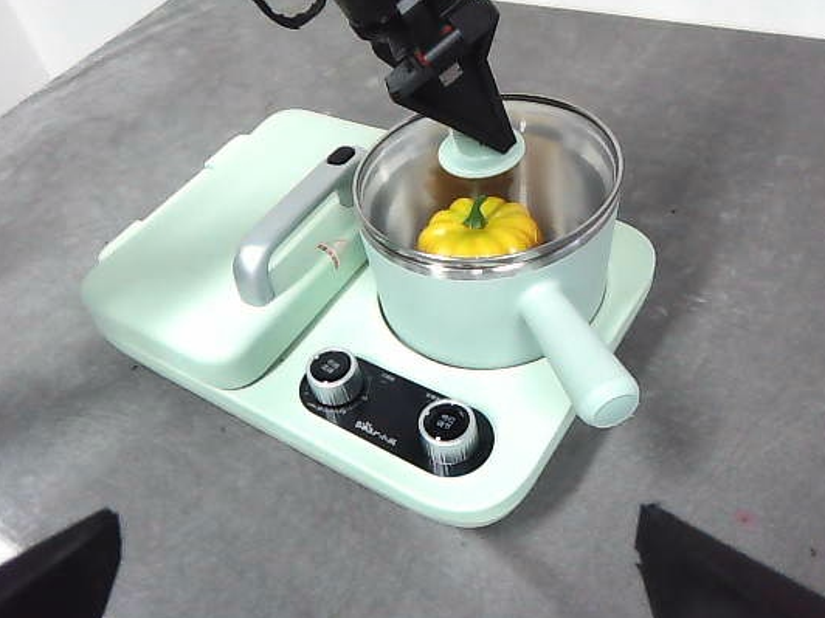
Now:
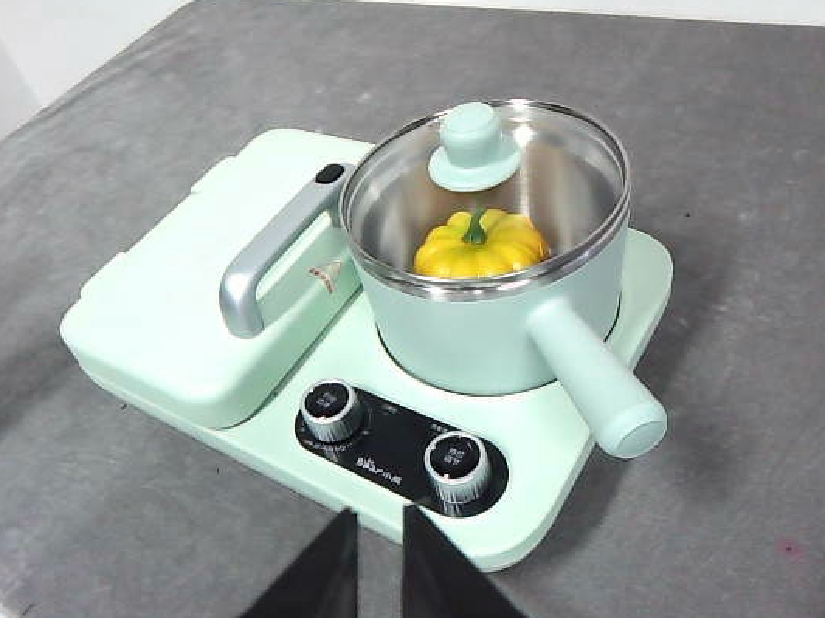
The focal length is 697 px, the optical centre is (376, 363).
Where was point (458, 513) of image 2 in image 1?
[446, 473]
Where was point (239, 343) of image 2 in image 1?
[251, 310]
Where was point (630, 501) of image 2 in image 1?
[604, 471]
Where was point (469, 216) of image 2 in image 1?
[470, 202]
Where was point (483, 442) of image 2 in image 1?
[472, 410]
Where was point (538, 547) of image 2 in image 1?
[517, 508]
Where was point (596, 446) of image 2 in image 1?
[576, 418]
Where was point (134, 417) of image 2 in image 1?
[145, 377]
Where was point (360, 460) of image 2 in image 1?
[359, 423]
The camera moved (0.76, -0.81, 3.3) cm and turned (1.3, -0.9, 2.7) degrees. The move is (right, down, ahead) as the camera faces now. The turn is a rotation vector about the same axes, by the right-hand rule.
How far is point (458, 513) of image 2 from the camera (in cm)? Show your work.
Same point in image 1: (446, 473)
Lens distortion: small
Without the rotation = (446, 473) rotated by (-1.3, 0.9, -2.7) degrees = (463, 486)
Parallax in y = 486 - 513 = -27 px
Pixels from centre = 486 - 363 = 123 px
Depth = (focal length × move down - pixels from centre × move ahead) / parallax = (697 × (-0.81) - 123 × 3.3) / (-27) = (-564.57 - 405.9) / (-27) = -970.47 / (-27) = 35.9 cm
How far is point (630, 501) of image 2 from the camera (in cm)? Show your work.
Same point in image 1: (604, 471)
Lens distortion: small
Without the rotation = (604, 471) rotated by (-1.3, 0.9, -2.7) degrees = (622, 477)
Parallax in y = 477 - 501 = -24 px
Pixels from centre = 477 - 363 = 114 px
Depth = (focal length × move down - pixels from centre × move ahead) / parallax = (697 × (-0.81) - 114 × 3.3) / (-24) = (-564.57 - 376.2) / (-24) = -940.77 / (-24) = 39.2 cm
